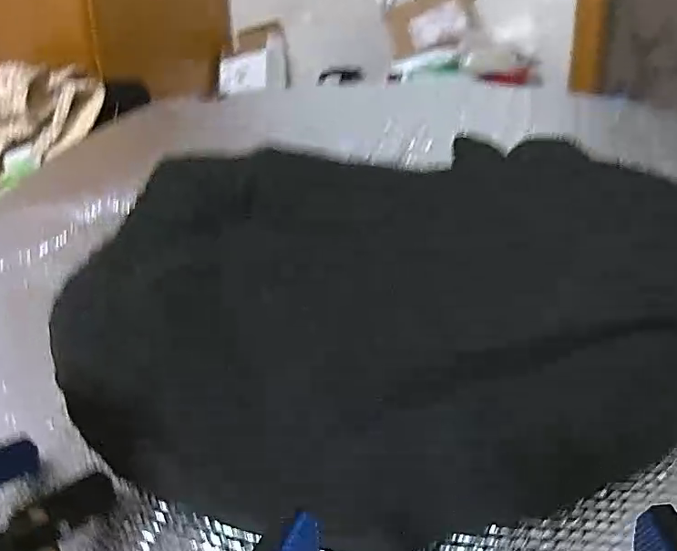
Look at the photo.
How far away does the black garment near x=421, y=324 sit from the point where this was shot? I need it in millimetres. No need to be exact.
about 240 mm
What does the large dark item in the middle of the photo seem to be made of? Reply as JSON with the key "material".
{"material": "fabric"}
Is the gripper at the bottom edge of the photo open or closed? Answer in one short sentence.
The gripper is open.
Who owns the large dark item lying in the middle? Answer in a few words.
Can't tell from the photo.
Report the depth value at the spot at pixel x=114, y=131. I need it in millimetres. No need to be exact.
about 659 mm
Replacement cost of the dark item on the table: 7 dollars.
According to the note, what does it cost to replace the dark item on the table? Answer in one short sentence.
It costs 7 dollars to replace.
